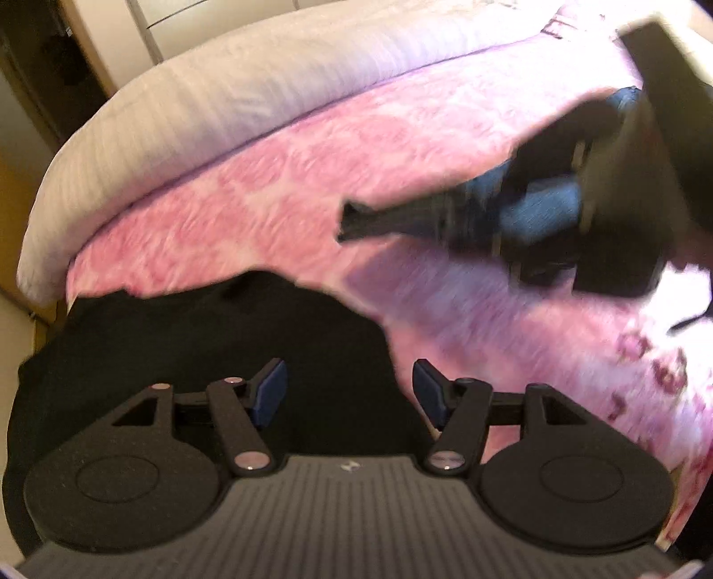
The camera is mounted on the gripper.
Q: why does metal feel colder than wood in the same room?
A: metal conducts heat away from your hand faster than wood does.
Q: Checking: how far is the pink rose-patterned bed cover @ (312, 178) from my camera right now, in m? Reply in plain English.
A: The range from the camera to the pink rose-patterned bed cover @ (312, 178) is 0.442 m.
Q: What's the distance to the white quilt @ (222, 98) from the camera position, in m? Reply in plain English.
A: Measured from the camera, the white quilt @ (222, 98) is 0.449 m away.
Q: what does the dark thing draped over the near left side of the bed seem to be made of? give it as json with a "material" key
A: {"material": "fabric"}
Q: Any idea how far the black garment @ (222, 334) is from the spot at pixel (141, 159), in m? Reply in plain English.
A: The 3D distance between the black garment @ (222, 334) and the spot at pixel (141, 159) comes to 0.364 m.
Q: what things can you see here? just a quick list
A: bed, rolled white bedding, black cloth, gripper
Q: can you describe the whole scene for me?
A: it's a view over a bed with a pink floral cover and a pale rolled-up quilt along the far side. a black cloth lies on the left, and there's a blurry dark shape and something blue on the right. the gripper's two jaws poke in from the bottom.
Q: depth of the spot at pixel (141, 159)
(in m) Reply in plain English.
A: The spot at pixel (141, 159) appears at a camera distance of 0.425 m.
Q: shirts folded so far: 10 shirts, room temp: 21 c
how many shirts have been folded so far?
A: 10 shirts
